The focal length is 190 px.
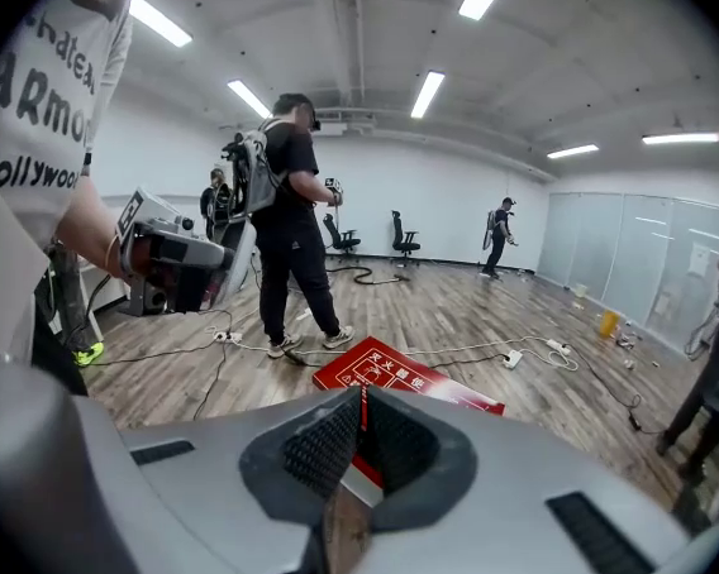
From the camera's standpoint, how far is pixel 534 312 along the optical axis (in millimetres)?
1955

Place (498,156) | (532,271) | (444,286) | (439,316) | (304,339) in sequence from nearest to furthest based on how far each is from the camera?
(304,339) → (439,316) → (444,286) → (498,156) → (532,271)

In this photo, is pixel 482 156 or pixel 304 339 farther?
pixel 482 156

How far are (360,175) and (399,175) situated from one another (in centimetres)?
89.2

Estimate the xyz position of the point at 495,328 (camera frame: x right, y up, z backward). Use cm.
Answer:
(135.1, -40.3, -163.3)

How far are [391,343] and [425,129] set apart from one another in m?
4.537

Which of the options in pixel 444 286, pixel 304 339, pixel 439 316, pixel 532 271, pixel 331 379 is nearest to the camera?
pixel 331 379

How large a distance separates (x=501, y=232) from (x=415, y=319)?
126.01 inches

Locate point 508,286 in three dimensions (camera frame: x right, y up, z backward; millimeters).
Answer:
(2779, 29, -3038)

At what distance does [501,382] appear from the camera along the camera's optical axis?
38.24 inches

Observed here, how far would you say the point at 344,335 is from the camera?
4.592 ft

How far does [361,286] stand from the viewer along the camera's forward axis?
2691 mm

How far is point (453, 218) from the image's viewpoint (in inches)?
166.06

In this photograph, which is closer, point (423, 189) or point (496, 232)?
point (496, 232)

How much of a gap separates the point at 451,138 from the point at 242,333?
5163 mm

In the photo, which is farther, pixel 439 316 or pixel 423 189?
pixel 423 189

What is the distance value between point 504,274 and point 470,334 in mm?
3526

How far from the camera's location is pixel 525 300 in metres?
2.393

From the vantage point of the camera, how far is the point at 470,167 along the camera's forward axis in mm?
3824

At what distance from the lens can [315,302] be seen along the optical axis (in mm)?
1155

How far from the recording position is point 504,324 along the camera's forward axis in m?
1.694

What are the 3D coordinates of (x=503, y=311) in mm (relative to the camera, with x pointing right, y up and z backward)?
(1747, -292, -1987)

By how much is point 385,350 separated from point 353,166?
4561 mm
